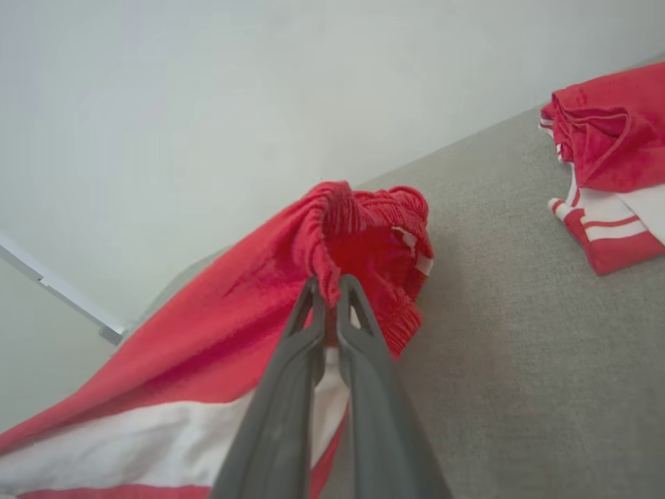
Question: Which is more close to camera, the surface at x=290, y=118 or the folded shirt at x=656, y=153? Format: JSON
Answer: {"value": "folded shirt at x=656, y=153"}

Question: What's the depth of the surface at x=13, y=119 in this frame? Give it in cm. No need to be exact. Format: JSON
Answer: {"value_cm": 76}

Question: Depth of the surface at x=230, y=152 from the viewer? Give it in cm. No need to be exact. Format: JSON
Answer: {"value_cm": 67}

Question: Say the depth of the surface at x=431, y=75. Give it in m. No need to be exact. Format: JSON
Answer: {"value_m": 0.50}

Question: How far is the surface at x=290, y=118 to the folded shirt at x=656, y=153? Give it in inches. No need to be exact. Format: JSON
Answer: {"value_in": 20}

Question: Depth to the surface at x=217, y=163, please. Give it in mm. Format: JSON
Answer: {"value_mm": 694}

